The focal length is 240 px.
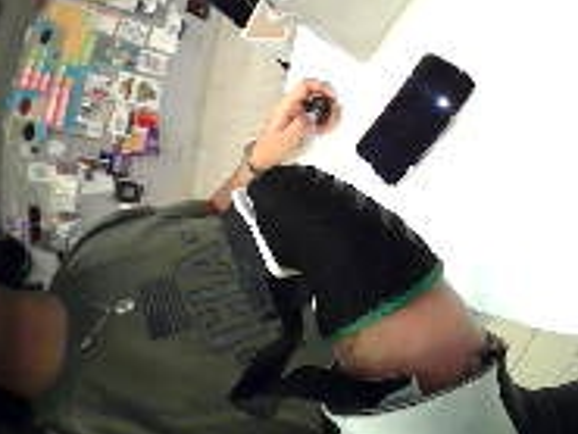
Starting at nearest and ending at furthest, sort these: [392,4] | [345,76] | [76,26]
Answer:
[392,4] → [345,76] → [76,26]

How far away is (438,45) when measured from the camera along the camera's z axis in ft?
0.669

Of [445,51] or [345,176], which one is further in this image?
[345,176]

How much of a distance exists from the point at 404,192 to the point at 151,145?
2398mm

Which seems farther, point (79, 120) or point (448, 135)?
point (79, 120)

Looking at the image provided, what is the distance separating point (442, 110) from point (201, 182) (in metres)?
2.514

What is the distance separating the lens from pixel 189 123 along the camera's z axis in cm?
230.6

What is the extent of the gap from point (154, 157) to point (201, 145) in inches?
21.13

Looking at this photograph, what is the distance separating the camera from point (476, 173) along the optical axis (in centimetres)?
21.2

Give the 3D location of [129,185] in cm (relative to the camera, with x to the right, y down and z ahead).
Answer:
(-148.9, -22.0, 199.1)

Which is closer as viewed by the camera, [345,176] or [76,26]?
[345,176]

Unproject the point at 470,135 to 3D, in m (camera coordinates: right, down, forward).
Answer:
(0.192, -0.073, 0.208)

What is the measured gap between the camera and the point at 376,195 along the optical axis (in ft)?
0.977

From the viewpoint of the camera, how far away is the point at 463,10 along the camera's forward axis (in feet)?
0.553

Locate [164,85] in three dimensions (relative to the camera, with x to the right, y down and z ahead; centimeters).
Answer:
(-126.4, -125.6, 197.1)

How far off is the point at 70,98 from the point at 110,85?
1.293 feet

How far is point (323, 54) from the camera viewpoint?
0.323 meters

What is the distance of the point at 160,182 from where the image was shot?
223.6 centimetres

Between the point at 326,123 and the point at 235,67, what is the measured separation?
2143 millimetres

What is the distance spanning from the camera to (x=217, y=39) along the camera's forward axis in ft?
7.145

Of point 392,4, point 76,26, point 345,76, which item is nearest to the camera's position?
point 392,4

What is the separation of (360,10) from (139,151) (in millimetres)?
2364

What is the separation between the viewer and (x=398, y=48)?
0.787 feet
